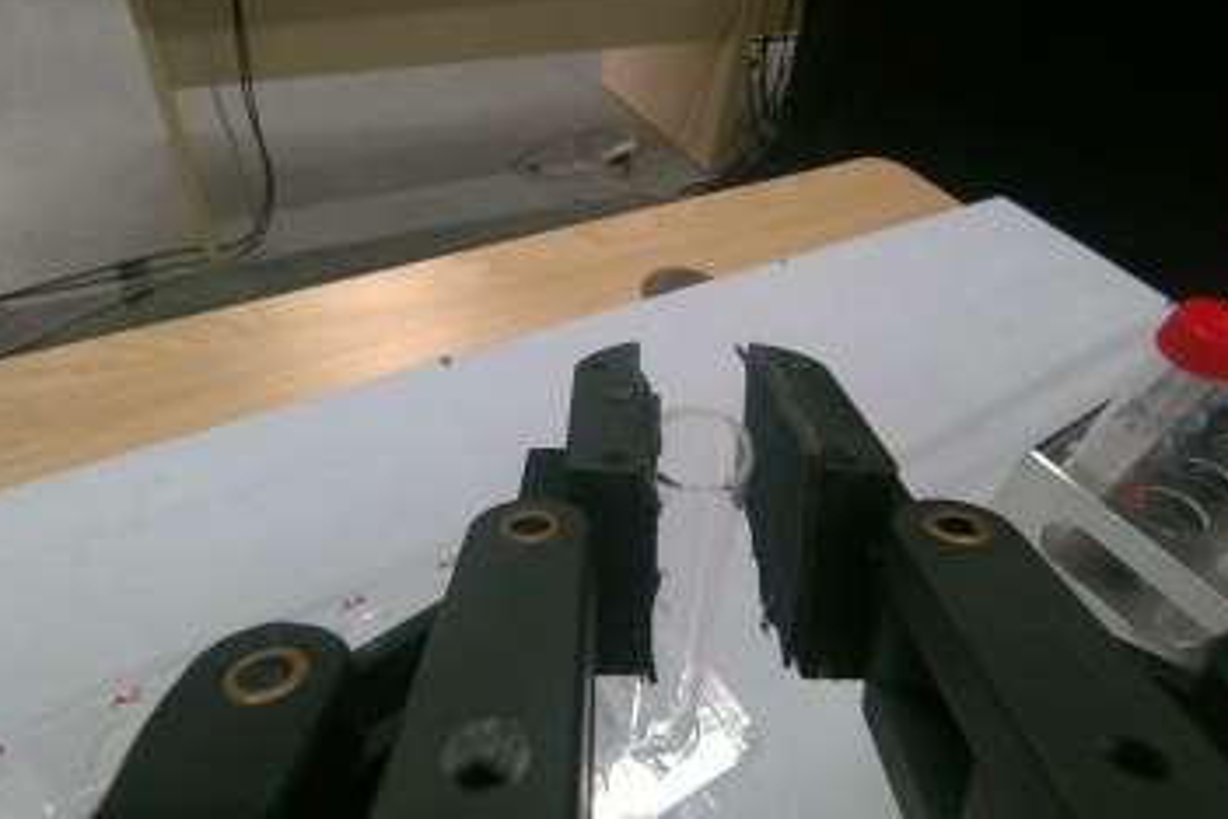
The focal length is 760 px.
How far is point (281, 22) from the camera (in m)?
1.242
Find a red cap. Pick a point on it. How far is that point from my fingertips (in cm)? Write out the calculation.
Where the fingertips would meet: pixel (682, 412), depth: about 11.2 cm
Red cap: pixel (1212, 337), depth: about 18.8 cm
Forward = object depth - fingertip depth = 18.8 - 11.2 = 7.6 cm
Right of the fingertips: about 13.9 cm
Down from the fingertips: about -1.7 cm
Total distance = sqrt(forward^2 + right^2 + down^2) = sqrt(7.6^2 + 13.9^2 + (-1.7)^2) = 15.9 cm
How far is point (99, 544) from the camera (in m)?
0.261
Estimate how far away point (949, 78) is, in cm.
116.1
